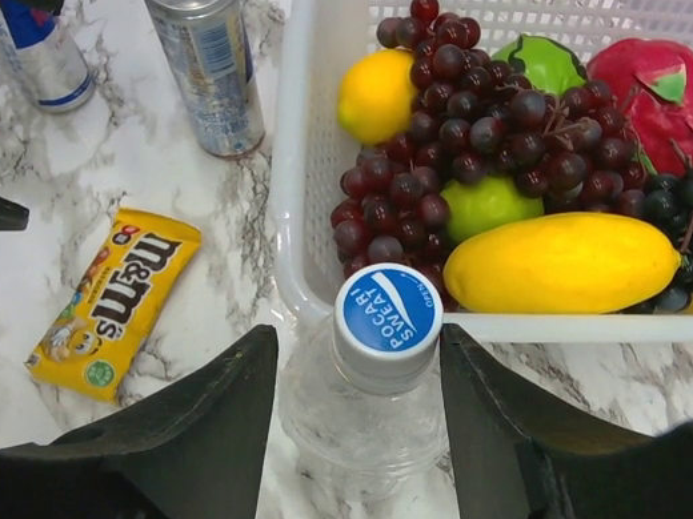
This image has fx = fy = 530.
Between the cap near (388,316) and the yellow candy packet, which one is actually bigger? yellow candy packet
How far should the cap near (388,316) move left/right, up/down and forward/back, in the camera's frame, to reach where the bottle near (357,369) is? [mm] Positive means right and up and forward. (-8, -14, 3)
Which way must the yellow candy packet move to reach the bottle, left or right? right
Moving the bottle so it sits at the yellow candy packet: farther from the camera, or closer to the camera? farther
